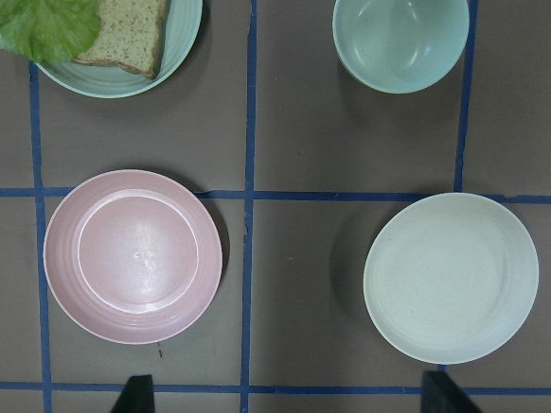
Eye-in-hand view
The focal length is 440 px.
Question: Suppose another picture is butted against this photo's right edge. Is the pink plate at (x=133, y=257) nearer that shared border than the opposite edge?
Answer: no

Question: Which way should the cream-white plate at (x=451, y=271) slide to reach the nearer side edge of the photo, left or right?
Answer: right

